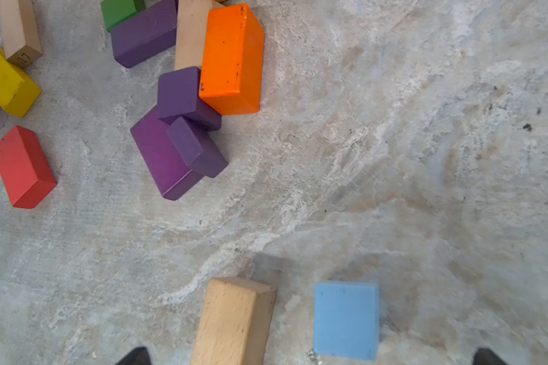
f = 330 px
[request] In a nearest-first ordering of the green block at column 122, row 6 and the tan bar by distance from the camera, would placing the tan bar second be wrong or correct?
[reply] Wrong
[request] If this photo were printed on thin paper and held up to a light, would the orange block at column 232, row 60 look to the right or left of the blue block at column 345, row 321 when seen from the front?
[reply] Left
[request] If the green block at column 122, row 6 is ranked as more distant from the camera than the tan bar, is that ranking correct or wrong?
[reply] Correct
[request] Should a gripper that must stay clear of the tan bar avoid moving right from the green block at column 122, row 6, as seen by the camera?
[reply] Yes
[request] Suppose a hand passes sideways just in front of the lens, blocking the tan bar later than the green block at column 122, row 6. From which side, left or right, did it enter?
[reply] Left
